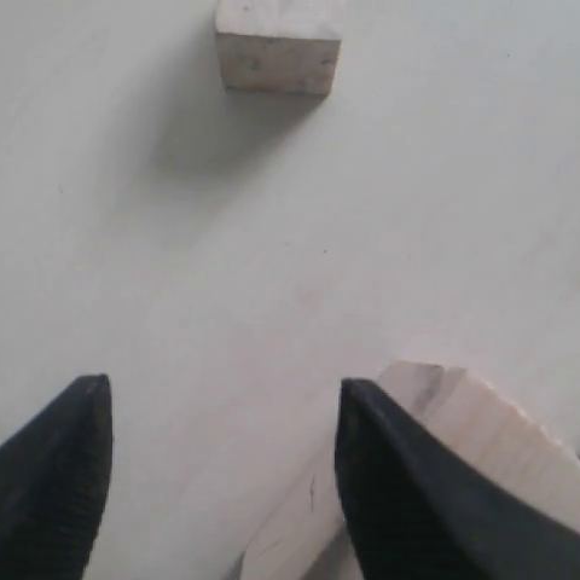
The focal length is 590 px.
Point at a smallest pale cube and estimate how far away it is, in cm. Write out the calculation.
Pixel: (277, 45)
Edge pixels: (218, 47), (338, 47)
Size in the image = 338 - 218 = 120 px
Real size ≈ 3.8 cm
Depth = focal length * real size / size in the image = 590 * 3.8 / 120 = 18.7 cm
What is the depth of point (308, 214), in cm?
20.9
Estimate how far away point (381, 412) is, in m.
0.101
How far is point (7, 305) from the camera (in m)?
0.214
